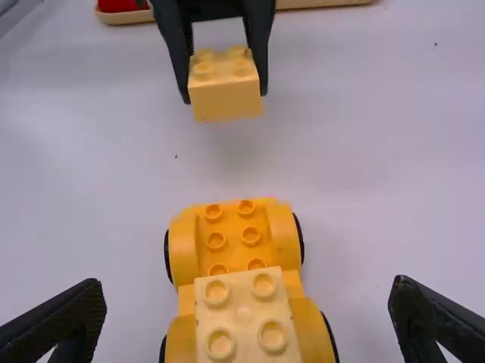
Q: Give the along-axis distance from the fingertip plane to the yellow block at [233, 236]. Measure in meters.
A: Approximately 0.043m.
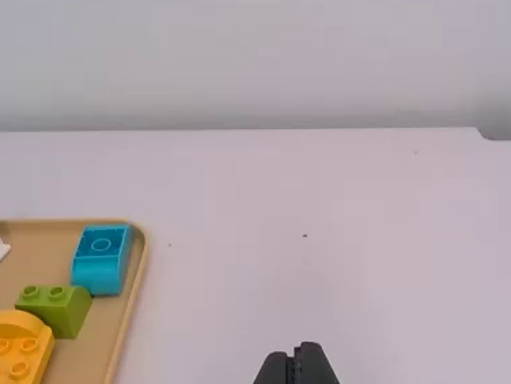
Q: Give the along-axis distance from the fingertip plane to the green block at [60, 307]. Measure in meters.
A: Approximately 0.183m.
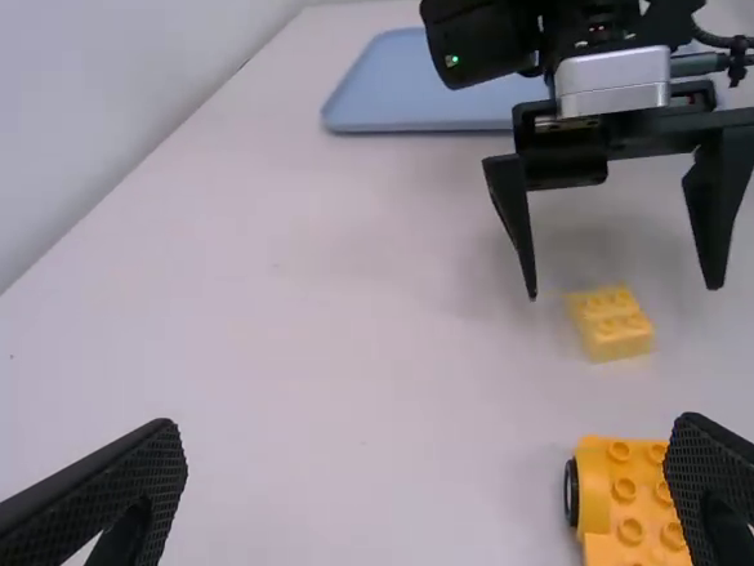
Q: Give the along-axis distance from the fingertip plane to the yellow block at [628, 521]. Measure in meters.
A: Approximately 0.061m.
